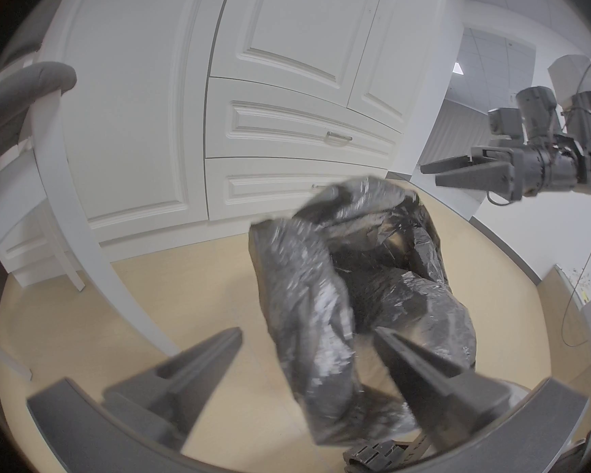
### depth from camera for the spot at column 301, row 186
Answer in cm.
58.2

### What depth would a depth sensor at the camera report for the spot at column 236, row 246? Answer in cm.
54.5

### What depth would a depth sensor at the camera report for the spot at column 316, row 144? Answer in cm.
50.3

### quick q: the spot at column 448, row 200 farther from cam than the spot at column 180, row 293? Return a boolean.
True

### Of the two, the spot at column 171, row 118 and the spot at column 247, row 142, which one is farther back?
spot at column 247, row 142

### Please give distance of the spot at column 180, row 293 from the spot at column 448, row 200. Answer in cm.
263.1

### How much is the distance from the spot at column 247, row 142 to the spot at column 316, row 144? Answer in cm.
21.4

